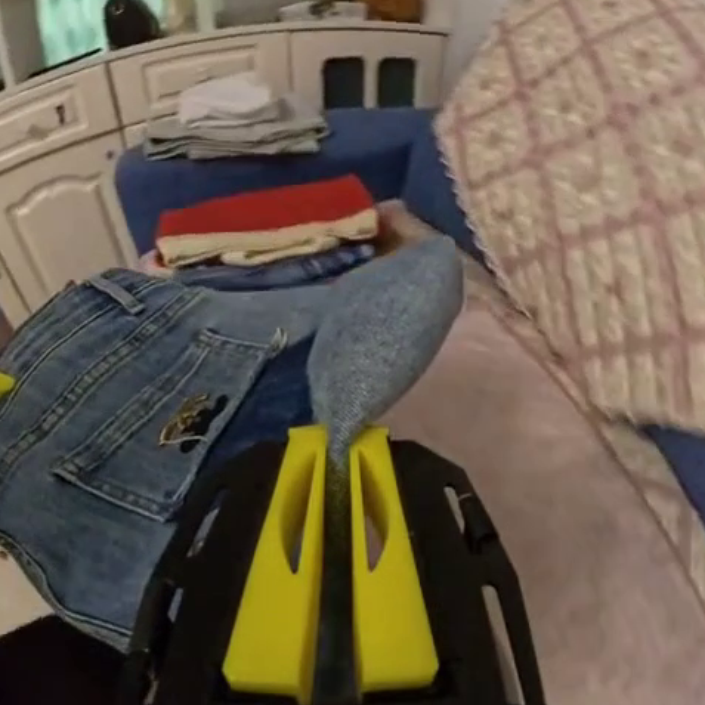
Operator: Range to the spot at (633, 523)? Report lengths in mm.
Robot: 407 millimetres
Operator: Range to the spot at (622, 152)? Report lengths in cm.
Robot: 49.1 centimetres
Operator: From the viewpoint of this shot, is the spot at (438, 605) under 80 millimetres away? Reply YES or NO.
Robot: YES
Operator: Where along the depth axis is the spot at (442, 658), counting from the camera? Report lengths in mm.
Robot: 54 millimetres
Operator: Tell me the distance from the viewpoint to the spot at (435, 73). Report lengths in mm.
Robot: 1252 millimetres
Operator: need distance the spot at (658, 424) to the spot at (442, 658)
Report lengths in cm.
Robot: 55.2 centimetres
